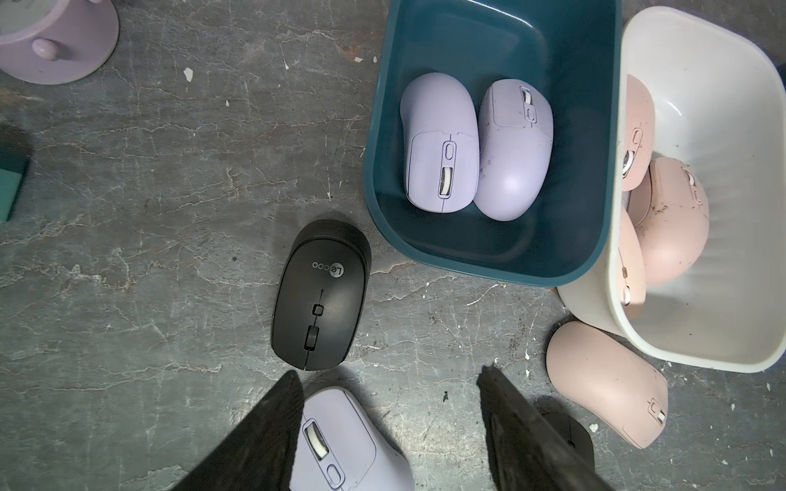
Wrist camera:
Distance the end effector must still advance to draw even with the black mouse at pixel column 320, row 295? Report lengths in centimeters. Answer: 8.3 centimeters
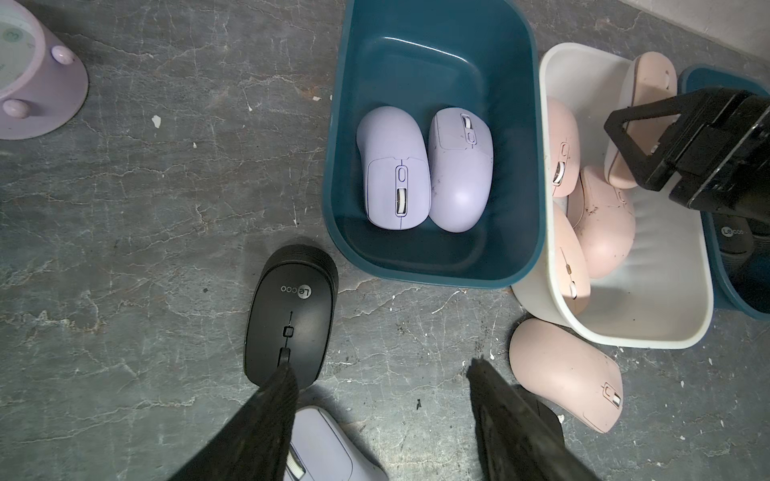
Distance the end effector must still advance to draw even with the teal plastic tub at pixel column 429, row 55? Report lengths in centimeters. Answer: 26.9 centimeters
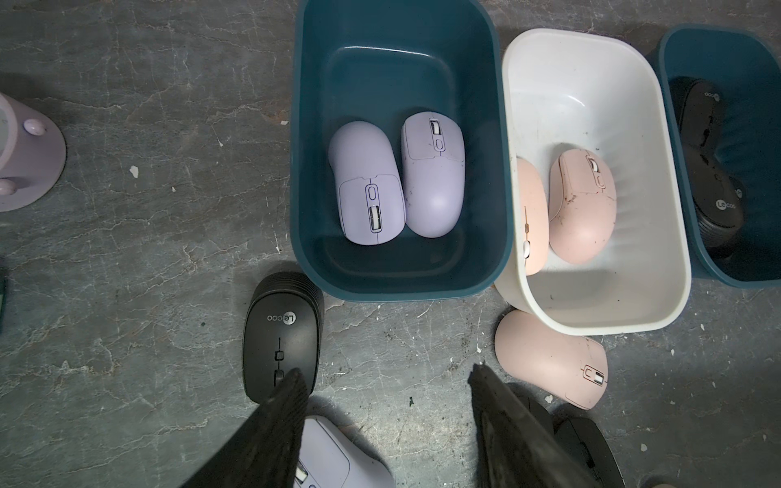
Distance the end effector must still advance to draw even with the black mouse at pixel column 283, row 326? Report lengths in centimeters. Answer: 9.4 centimeters
